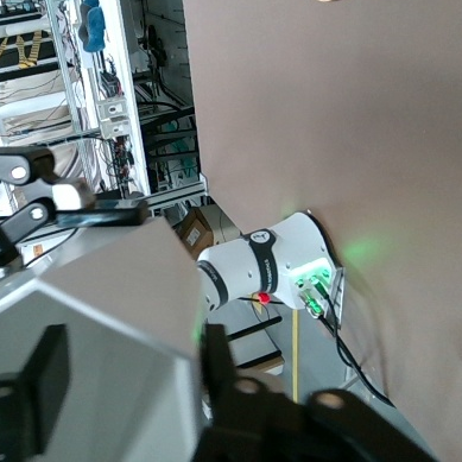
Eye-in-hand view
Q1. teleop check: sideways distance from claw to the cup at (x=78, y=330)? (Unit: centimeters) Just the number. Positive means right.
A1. -1.9

